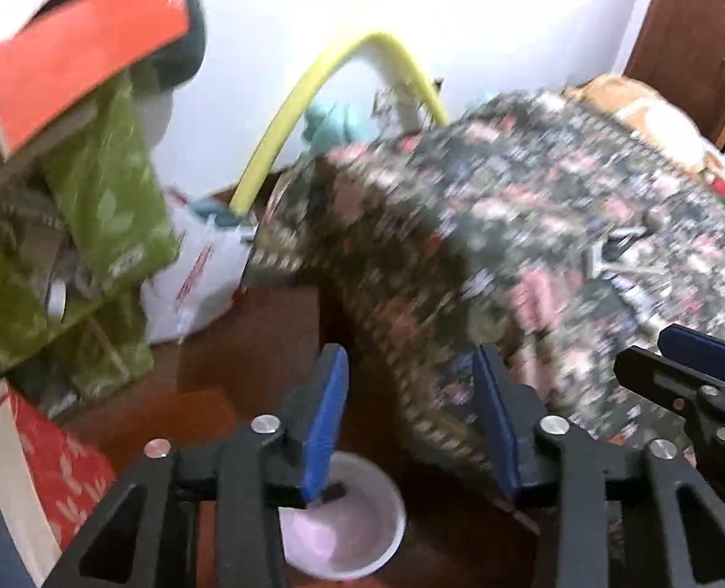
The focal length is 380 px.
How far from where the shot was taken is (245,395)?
72.9 cm

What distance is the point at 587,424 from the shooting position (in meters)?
0.275

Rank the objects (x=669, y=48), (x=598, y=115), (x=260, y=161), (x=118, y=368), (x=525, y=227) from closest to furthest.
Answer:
(x=525, y=227) < (x=598, y=115) < (x=118, y=368) < (x=260, y=161) < (x=669, y=48)

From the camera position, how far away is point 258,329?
835 mm

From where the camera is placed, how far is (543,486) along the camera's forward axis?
0.193ft

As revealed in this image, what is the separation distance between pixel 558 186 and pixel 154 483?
525 millimetres

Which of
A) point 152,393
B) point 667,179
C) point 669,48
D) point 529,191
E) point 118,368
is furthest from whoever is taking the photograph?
point 669,48

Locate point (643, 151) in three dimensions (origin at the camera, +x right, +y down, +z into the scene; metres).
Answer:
(0.526, -0.263, 0.520)

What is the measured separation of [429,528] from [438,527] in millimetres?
16

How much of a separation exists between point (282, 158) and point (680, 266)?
1.006 m

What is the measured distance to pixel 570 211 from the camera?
39.3cm

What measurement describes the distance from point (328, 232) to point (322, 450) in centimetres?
39.0

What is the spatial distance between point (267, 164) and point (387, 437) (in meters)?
0.764

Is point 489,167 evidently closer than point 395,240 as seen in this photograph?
No

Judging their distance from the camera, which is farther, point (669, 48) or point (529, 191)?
point (669, 48)

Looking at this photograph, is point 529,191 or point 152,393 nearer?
point 529,191

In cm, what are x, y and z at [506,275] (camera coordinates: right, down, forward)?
(12.5, -1.5, 30.9)

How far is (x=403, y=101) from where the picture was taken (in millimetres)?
1153

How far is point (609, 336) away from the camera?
1.014 feet

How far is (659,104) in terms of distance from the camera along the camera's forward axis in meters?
0.571

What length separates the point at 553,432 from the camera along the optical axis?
6.9 centimetres

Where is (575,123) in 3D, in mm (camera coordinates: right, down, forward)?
(395, -319, 564)

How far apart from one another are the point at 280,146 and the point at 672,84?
9.080 feet
